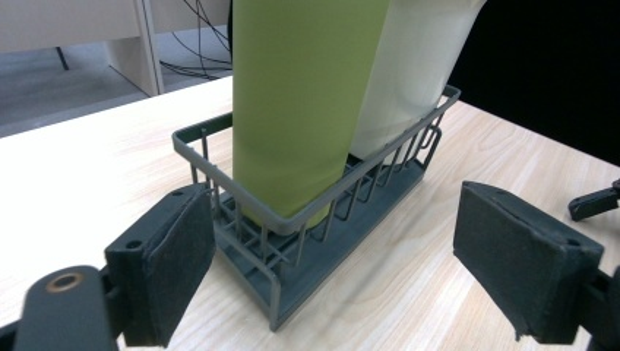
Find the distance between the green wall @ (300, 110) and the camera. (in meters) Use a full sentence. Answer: The green wall @ (300, 110) sits 0.144 meters from the camera.
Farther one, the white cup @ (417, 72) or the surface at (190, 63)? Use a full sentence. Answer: As for the white cup @ (417, 72) and the surface at (190, 63), the farther away is the surface at (190, 63).
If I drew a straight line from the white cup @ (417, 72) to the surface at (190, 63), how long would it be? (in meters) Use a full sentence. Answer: In the real scene, the white cup @ (417, 72) and the surface at (190, 63) are separated by 2.110 meters, point to point.
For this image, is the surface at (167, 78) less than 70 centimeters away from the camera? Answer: No
